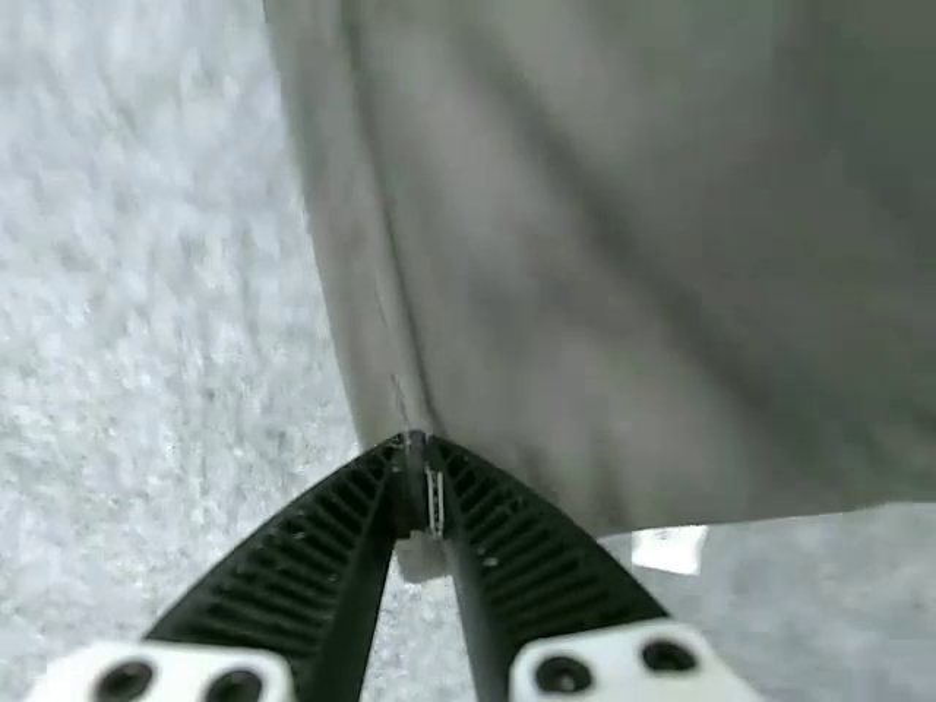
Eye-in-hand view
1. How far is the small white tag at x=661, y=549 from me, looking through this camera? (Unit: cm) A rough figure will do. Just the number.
17
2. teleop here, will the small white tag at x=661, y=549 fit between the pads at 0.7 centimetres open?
No.
